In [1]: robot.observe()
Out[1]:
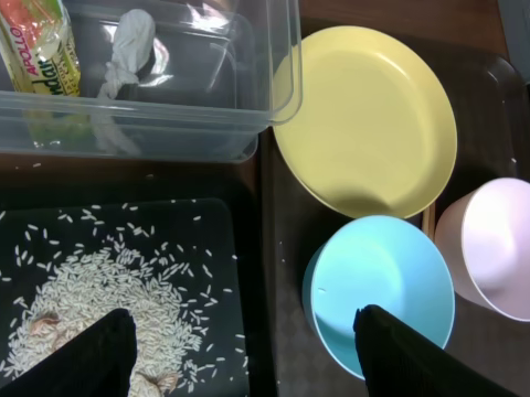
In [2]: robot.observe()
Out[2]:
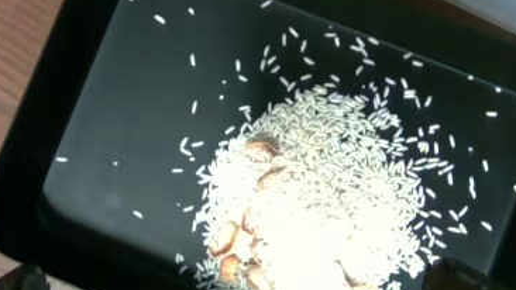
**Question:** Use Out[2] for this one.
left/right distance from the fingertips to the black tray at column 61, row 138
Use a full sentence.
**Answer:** Centering the tool tip on the black tray at column 61, row 138 calls for a sideways translation of 98 mm to the left.

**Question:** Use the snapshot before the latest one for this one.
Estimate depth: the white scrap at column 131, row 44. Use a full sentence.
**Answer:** The photo places the white scrap at column 131, row 44 at a depth of 272 mm.

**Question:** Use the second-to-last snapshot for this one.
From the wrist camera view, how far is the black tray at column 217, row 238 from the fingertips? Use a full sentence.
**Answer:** The distance separating the black tray at column 217, row 238 from the fingertips is 195 mm.

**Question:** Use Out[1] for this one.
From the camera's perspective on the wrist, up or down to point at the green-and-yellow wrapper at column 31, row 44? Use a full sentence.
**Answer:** To line up on the green-and-yellow wrapper at column 31, row 44, the camera view shows the gripper should go up.

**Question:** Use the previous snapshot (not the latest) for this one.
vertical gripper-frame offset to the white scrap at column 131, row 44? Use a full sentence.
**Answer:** Relative to where the jaws point in the wrist view, the white scrap at column 131, row 44 is 58 mm up.

